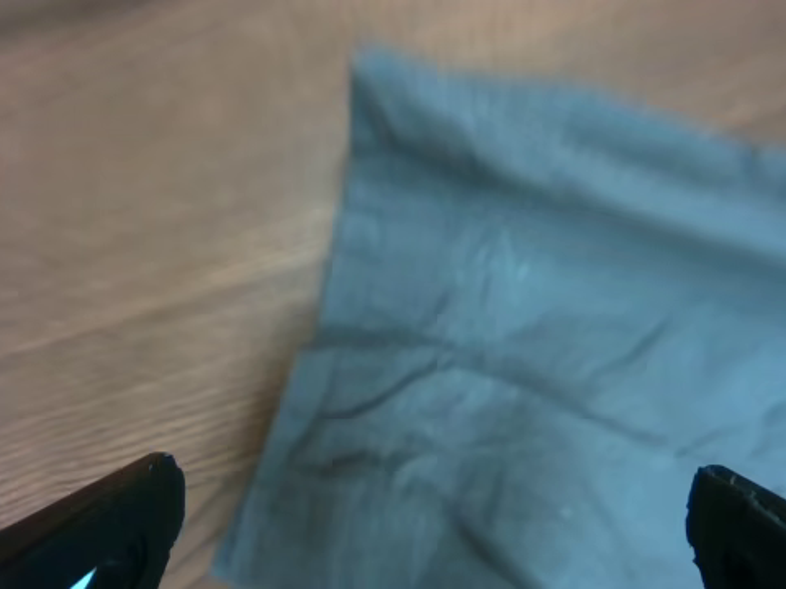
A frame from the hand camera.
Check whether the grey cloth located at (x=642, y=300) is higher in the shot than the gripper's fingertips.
Yes.
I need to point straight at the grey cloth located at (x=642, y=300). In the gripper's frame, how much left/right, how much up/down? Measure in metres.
Right by 0.107 meters, down by 0.053 meters.
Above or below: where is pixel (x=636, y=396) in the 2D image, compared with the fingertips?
Above.
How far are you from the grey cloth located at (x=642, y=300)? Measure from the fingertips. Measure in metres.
0.215 meters.
